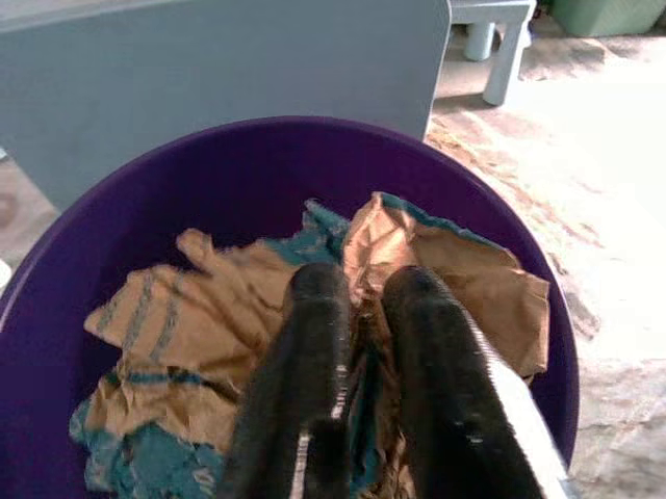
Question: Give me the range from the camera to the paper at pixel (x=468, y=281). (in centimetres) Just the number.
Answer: 11.8

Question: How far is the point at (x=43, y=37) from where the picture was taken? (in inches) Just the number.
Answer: 11.0

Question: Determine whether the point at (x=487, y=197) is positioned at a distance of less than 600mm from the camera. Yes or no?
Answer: yes

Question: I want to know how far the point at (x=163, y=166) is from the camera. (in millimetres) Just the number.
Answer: 272

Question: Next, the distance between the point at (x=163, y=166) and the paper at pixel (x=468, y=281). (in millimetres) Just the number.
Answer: 222

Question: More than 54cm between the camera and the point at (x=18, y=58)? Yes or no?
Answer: no

